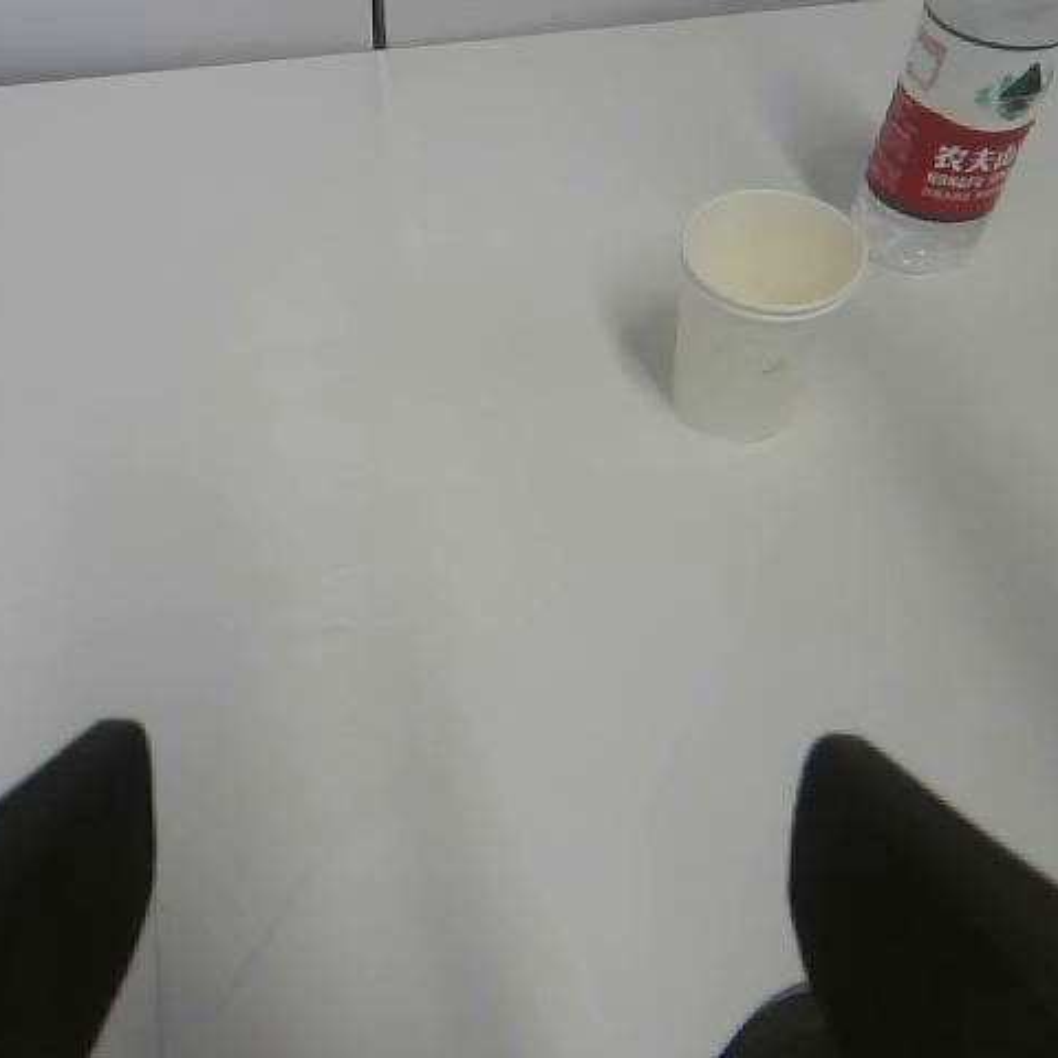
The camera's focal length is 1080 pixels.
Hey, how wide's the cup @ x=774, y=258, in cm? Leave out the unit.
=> 5.5
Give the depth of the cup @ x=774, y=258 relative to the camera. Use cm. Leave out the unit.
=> 44.6
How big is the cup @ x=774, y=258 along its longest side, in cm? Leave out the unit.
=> 9.9
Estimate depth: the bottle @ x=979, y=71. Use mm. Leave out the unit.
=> 455
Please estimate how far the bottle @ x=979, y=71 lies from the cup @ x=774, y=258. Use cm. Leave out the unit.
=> 11.8
